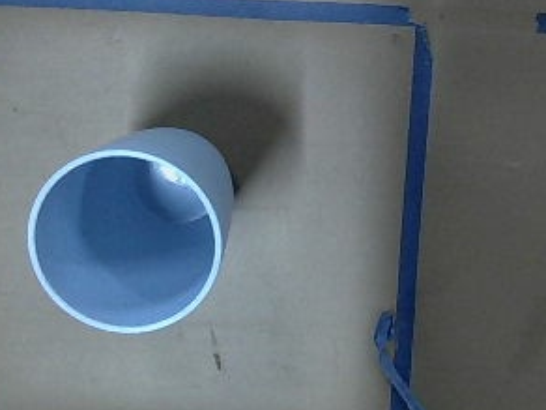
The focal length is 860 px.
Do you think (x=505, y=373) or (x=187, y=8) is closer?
(x=187, y=8)

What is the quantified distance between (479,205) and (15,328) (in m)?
0.262

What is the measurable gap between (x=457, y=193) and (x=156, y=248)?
0.517 feet

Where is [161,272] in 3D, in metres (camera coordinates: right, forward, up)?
(-0.052, 0.426, -0.032)

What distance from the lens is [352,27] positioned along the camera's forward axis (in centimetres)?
43.1

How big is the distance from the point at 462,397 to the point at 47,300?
23.5 centimetres

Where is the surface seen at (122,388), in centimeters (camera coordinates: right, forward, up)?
(-8.3, 50.4, -10.2)

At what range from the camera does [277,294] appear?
47.9 cm

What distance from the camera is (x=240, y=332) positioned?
0.488 m

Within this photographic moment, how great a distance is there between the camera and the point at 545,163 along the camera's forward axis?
1.447 ft

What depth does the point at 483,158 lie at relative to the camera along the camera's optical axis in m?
0.444

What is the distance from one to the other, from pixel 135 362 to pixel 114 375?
14 mm

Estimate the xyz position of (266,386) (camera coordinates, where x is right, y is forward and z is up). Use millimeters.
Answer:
(-3, 495, -101)

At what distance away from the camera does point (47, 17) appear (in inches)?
17.59

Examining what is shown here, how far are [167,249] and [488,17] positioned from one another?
20.0 cm

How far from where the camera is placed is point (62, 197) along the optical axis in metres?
0.386

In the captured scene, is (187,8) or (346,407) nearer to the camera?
(187,8)

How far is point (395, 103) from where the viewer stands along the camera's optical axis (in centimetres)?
44.1

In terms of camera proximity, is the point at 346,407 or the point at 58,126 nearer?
the point at 58,126

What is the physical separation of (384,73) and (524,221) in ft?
0.359

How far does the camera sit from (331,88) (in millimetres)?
442
